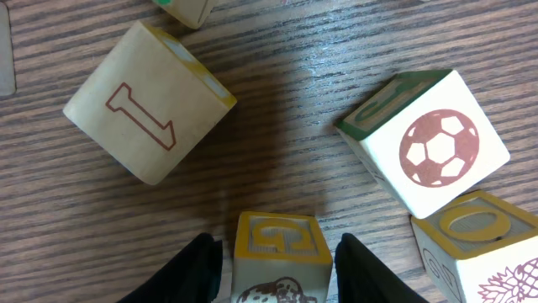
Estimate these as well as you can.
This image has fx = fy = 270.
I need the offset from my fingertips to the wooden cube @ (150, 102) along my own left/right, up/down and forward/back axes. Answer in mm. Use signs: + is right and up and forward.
-29, +53, -4
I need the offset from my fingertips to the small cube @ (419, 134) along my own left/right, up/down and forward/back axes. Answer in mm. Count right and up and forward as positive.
+40, +45, -5
